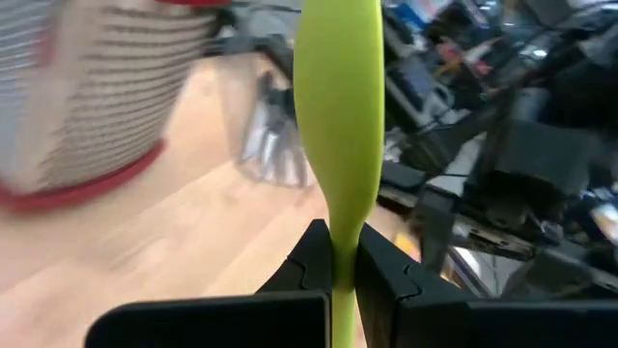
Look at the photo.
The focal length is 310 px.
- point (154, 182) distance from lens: 12.4 in
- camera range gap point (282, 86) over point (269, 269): 9.1 in
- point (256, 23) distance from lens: 23.1 in
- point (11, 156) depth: 7.6 in
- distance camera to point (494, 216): 8.2 in
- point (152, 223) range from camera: 11.5 in
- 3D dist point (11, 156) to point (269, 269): 9.6 in
